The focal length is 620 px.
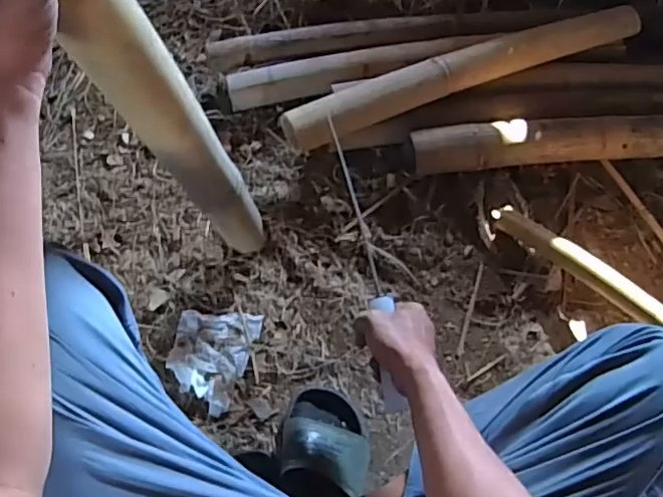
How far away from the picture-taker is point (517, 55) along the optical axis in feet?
3.692

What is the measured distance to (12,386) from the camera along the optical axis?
1.076ft

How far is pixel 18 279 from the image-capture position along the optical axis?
0.338 metres

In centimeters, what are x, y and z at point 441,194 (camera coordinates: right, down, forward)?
(19.4, -9.7, 107.1)

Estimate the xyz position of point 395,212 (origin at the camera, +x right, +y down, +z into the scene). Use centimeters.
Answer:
(10.9, -6.2, 104.4)

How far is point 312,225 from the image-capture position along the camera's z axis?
38.89 inches

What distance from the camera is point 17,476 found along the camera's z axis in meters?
0.319

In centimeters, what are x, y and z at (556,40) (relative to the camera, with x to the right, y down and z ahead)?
(49.0, -44.2, 119.0)

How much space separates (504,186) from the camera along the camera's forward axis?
109.1 centimetres

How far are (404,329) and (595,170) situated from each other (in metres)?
0.732

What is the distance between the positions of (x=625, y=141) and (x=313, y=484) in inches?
35.55

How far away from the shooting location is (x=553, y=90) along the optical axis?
3.776 feet

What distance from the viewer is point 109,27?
42.7cm

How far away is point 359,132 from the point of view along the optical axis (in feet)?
3.251
